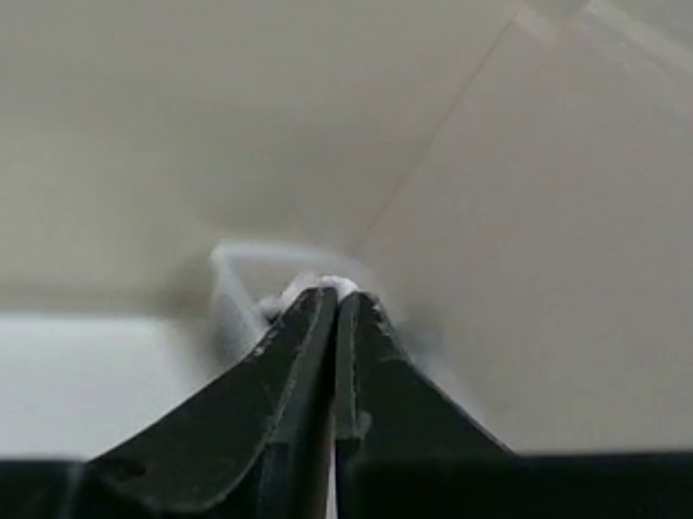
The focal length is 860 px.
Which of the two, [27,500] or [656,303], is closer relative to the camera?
[27,500]

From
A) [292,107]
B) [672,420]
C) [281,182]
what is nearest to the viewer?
[672,420]

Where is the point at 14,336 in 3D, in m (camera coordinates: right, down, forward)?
(-0.328, 0.076, 0.861)

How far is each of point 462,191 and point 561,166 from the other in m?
0.148

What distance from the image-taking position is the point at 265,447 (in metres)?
0.084

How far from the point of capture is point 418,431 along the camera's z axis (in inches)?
3.39

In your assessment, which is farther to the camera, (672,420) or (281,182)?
(281,182)

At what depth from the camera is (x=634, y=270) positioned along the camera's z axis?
0.908m

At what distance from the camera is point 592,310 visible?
944 mm

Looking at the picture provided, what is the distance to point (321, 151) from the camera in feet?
3.369

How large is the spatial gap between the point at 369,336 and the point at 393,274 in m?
1.043

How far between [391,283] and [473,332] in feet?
0.470

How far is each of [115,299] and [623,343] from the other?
0.562 m

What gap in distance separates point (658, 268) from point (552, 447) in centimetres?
24.0

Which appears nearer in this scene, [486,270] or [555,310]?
[555,310]

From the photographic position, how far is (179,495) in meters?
0.068

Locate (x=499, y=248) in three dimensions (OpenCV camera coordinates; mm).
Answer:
(186, -14, 1037)

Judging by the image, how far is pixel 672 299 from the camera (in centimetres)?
87.8

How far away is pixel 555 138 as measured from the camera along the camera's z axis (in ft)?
3.211

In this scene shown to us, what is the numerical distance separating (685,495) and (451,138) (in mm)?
1076

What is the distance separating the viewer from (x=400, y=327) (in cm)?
109.8

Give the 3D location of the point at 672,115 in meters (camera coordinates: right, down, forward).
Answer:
(0.337, -0.149, 0.876)

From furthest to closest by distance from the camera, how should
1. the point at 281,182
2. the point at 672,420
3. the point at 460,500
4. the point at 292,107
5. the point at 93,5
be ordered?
1. the point at 281,182
2. the point at 292,107
3. the point at 672,420
4. the point at 93,5
5. the point at 460,500
